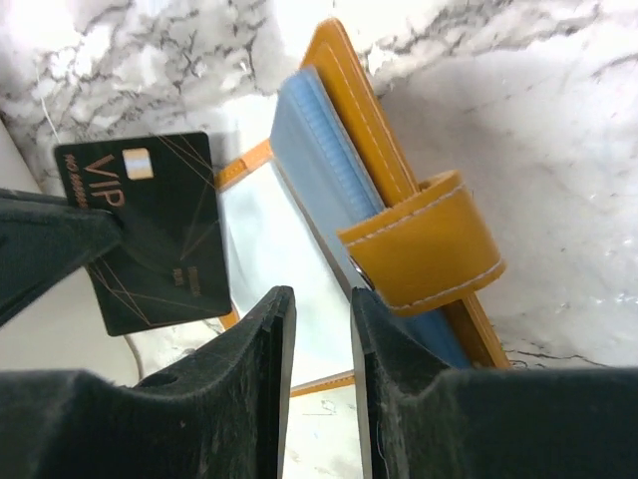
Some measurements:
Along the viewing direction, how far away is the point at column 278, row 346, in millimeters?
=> About 113 millimeters
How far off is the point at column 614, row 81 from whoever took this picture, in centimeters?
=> About 11.3 centimeters
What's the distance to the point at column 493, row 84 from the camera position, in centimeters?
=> About 12.8 centimeters
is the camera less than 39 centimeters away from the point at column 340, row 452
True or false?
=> True
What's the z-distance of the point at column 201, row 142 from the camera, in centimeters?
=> About 17.0 centimeters
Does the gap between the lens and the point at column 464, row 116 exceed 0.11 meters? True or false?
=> True
